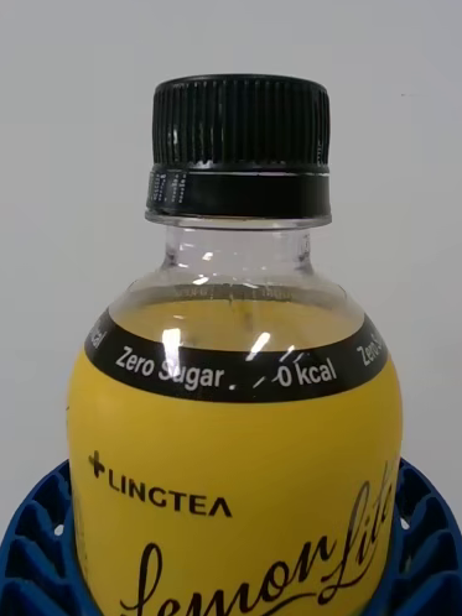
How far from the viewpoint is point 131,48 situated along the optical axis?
1.134 feet

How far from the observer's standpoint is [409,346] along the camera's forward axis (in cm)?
31.9

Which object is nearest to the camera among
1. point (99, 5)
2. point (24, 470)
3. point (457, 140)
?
point (457, 140)

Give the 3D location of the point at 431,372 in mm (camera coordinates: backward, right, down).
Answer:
(-317, 130, 42)

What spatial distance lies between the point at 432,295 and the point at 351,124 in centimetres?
12.4

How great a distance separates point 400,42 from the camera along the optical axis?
308 mm

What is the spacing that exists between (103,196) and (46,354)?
140 millimetres

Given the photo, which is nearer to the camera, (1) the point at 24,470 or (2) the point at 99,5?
(2) the point at 99,5

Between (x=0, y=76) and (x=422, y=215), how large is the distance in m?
0.332

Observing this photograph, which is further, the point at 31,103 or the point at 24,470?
the point at 24,470

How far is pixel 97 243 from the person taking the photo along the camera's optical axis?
37.2cm

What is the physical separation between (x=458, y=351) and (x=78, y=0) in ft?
1.211

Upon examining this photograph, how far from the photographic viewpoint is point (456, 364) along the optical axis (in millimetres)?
312

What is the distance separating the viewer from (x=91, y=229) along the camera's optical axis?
37.2 centimetres

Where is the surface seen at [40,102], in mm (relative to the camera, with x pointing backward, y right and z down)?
(-364, -147, -159)

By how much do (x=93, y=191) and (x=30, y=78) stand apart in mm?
102

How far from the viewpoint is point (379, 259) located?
1.039 ft

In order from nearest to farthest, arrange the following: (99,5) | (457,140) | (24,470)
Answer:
1. (457,140)
2. (99,5)
3. (24,470)

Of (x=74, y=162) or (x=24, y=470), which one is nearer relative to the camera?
(x=74, y=162)

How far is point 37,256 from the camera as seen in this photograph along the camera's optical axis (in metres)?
0.388

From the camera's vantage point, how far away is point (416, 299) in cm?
31.3

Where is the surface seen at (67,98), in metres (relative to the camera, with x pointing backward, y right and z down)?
(-0.358, -0.124, -0.159)

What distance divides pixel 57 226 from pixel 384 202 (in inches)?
9.67
